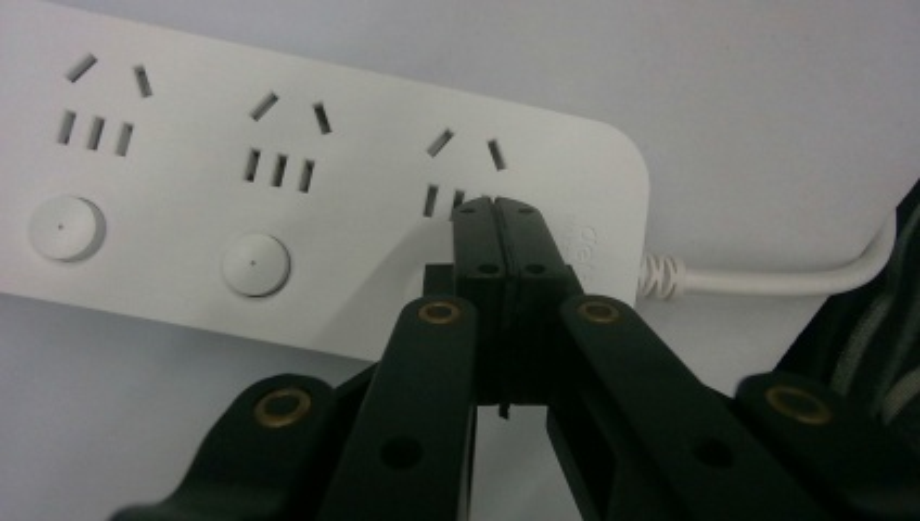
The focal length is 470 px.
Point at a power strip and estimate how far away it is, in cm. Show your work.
Pixel: (237, 179)
Opposite edges: (282, 341), (333, 66)
Size in the image = √((333 - 282)² + (341 - 66)²) = 280 px
True size ≈ 6.7 cm
Depth = focal length · true size / size in the image = 470 · 6.7 / 280 = 11.2 cm
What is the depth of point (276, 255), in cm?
10.8
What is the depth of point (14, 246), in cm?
10.4
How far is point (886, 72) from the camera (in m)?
0.159
